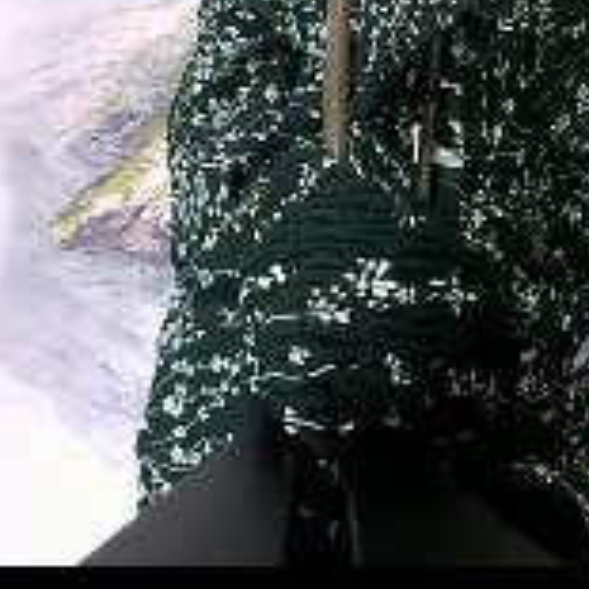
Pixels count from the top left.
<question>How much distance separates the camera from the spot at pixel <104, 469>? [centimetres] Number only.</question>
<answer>55.3</answer>
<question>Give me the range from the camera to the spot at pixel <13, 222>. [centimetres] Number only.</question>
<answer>62.7</answer>
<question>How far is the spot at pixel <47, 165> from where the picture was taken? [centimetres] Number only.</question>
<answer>63.5</answer>
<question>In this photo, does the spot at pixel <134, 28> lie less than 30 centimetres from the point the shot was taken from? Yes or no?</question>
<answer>no</answer>
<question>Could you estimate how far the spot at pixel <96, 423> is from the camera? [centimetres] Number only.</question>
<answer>56.4</answer>
